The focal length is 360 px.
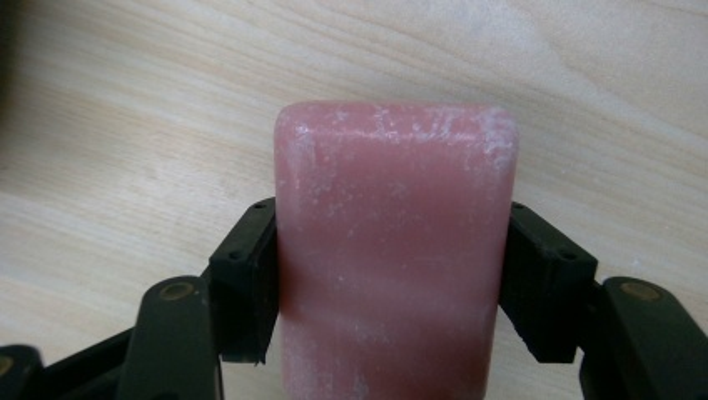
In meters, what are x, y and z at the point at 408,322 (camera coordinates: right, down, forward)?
(0.012, 0.027, 0.079)

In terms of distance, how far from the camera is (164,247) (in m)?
0.13

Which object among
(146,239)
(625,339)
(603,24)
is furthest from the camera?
(146,239)

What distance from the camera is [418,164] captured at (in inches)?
2.81

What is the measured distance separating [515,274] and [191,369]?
0.07 m

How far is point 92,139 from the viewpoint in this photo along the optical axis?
0.13m

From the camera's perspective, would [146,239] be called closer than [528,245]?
No

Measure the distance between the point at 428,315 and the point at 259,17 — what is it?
101mm

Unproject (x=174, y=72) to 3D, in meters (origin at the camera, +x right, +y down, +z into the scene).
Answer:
(-0.060, -0.043, 0.121)

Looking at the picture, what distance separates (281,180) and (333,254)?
0.75 inches

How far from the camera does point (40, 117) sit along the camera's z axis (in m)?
0.13

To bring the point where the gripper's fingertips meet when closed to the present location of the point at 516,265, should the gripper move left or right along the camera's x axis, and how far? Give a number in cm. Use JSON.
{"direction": "right", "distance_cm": 2.7}

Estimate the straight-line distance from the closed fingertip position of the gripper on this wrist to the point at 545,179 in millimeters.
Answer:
54

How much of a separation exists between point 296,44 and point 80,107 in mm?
80

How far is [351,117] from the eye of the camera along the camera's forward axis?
72mm

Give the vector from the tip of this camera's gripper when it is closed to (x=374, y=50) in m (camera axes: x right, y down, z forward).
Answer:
(-0.002, -0.053, 0.000)

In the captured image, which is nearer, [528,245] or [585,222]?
[528,245]

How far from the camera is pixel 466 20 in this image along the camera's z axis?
108mm

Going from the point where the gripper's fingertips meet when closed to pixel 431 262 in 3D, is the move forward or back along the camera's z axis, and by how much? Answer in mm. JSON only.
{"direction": "back", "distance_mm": 36}

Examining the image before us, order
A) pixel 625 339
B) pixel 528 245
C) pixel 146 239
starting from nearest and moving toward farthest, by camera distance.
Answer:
pixel 625 339 < pixel 528 245 < pixel 146 239

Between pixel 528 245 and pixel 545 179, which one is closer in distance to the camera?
pixel 528 245

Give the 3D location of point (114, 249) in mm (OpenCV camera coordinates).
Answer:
(-90, 19, 136)

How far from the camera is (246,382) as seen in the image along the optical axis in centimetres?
13.9

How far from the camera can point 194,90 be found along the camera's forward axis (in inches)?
4.77

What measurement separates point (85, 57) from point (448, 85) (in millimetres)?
122

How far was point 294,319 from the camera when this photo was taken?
8.3 cm

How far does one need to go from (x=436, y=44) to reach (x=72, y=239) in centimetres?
14.9
